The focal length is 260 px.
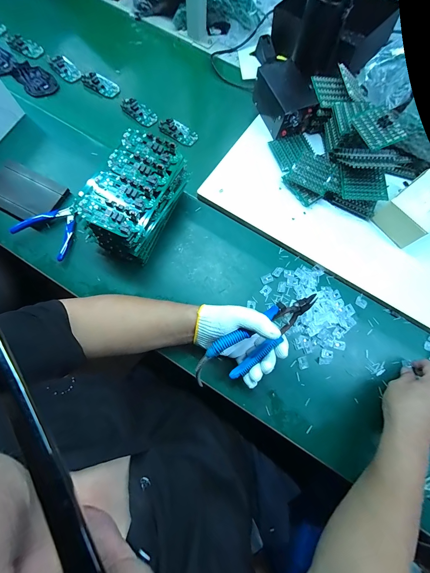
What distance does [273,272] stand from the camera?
49.5cm

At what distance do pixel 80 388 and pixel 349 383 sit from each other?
0.423 m

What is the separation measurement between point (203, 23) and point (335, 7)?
1.177 ft

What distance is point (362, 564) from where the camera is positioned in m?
0.304

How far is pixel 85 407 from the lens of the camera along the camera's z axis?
0.271 metres

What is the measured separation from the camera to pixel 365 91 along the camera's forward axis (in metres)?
0.510

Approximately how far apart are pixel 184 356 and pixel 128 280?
0.175 metres

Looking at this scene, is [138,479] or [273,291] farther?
[273,291]

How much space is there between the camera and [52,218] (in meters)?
0.485

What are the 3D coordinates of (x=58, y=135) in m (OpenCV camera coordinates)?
(-0.343, -0.332, 0.563)

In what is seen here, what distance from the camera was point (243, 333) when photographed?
1.220ft

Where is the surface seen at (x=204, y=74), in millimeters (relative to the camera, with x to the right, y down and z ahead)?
(-30, -597, 719)

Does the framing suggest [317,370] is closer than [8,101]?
Yes

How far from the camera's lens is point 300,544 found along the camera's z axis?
49.3cm

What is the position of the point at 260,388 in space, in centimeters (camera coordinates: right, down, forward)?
(7.8, 17.7, 44.5)

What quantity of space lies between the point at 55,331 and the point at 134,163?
0.933ft

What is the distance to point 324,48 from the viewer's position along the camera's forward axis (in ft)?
1.752

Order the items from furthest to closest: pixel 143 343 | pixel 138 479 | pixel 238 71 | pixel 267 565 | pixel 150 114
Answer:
pixel 238 71 → pixel 150 114 → pixel 267 565 → pixel 143 343 → pixel 138 479

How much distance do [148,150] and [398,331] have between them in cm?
55.2

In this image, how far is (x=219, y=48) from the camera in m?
0.685

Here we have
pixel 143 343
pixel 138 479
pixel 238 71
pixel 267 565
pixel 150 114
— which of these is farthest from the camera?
pixel 238 71

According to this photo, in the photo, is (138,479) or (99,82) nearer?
(138,479)

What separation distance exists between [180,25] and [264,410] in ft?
3.139
